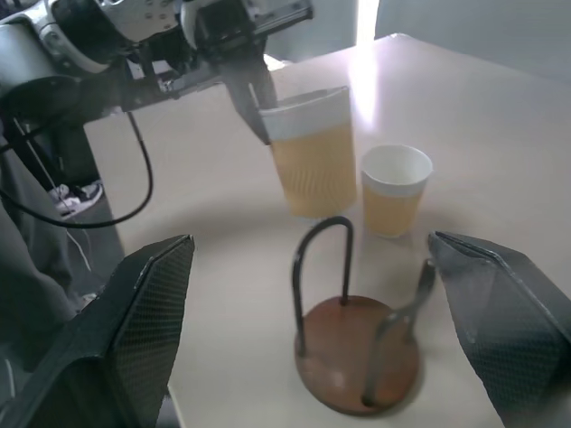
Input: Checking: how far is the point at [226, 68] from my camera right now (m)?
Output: Approximately 0.259 m.
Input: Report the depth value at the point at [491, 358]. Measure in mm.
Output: I'd say 75 mm.
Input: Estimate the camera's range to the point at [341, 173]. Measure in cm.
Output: Depth: 28.0 cm.
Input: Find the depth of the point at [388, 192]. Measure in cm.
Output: Estimated at 34.7 cm.
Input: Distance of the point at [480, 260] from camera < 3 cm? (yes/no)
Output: No
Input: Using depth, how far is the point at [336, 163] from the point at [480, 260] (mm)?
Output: Roughly 200 mm.
